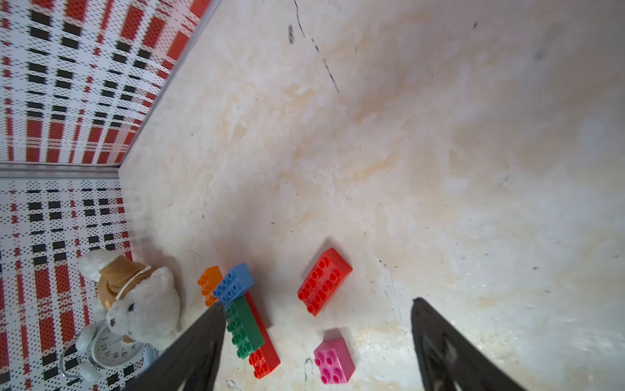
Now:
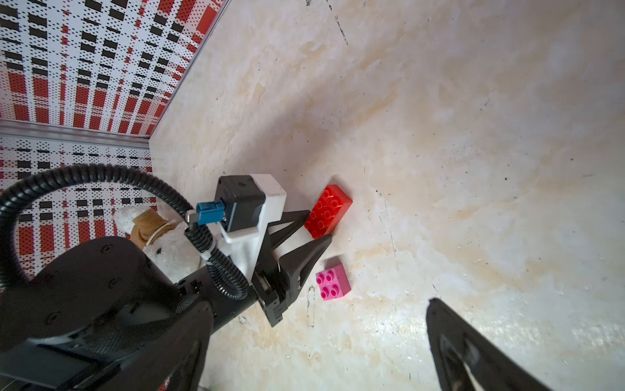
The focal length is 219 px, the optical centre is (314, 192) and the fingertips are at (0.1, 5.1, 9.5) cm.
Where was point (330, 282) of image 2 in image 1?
[332, 365]
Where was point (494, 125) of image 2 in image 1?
[517, 204]
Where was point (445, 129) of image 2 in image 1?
[458, 201]
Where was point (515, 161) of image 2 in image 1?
[544, 249]
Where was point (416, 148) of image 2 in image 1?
[425, 219]
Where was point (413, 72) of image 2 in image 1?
[417, 132]
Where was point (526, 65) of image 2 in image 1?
[553, 140]
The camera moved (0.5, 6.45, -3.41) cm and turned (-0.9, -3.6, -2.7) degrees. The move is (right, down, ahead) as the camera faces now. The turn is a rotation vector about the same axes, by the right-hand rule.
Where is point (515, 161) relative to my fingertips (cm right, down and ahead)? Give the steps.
In image 1: (544, 249)
Lens distortion: small
Without the rotation = (544, 249) rotated by (0.9, 3.6, 2.7) degrees = (571, 261)
Disparity in y = 261 − 161 = 100 px
Pixels from centre = 261 − 192 = 69 px
Depth = (focal length × move down − pixels from centre × move ahead) ÷ disparity = (219 × 6.45 − 69 × (-3.41)) ÷ 100 = (1412.55 − (-235.29)) ÷ 100 = 1647.84 ÷ 100 = 16.5 cm
Right of the camera = (x − centre x) × depth ÷ focal length = (515 − 314) × 16.5 ÷ 219 = 15.1 cm
Down from the camera = (y − centre y) × depth ÷ focal length = (161 − 192) × 16.5 ÷ 219 = -2.3 cm
Offset = (right, down, depth) − fingertips = (15.1, -2.3, 16.5) − (0.1, 5.1, 9.5) = (15.0, -7.4, 7.0) cm
Between the fingers? no
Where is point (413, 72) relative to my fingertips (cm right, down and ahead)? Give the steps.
In image 1: (417, 132)
Lens distortion: small, but non-square pixels can throw off triangulation
Depth by eye ≈ 22.0 cm
Right of the camera ≈ 10.0 cm
Down from the camera ≈ -11.2 cm
Offset = (right, down, depth) − fingertips = (10.0, -11.2, 22.0) − (0.1, 5.1, 9.5) = (9.9, -16.3, 12.5) cm
Between the fingers? no
